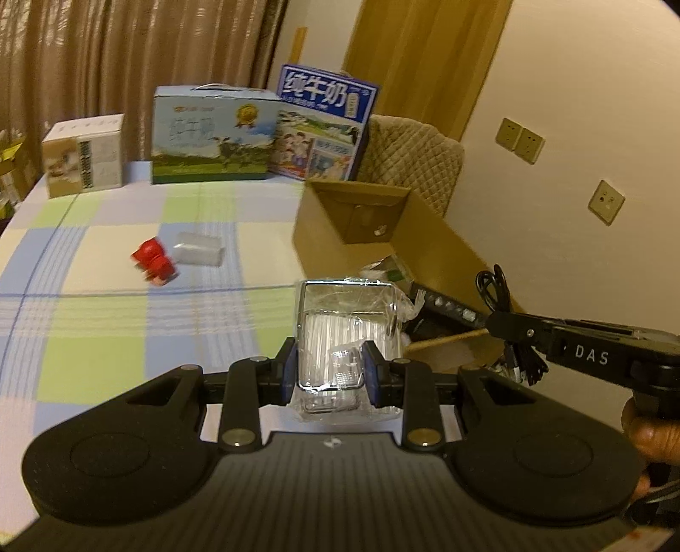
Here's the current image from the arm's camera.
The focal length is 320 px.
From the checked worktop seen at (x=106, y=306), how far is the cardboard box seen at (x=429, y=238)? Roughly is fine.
521mm

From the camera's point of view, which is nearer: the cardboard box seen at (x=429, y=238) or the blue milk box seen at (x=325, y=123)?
the cardboard box

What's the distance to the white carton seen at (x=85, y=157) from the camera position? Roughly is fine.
466mm

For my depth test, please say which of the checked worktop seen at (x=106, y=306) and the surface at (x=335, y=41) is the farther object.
the surface at (x=335, y=41)

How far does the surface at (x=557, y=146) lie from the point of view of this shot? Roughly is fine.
671mm

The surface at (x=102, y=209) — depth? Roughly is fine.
493mm

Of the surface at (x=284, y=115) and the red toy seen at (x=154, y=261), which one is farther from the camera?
the surface at (x=284, y=115)

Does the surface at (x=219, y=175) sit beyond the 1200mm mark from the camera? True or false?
false

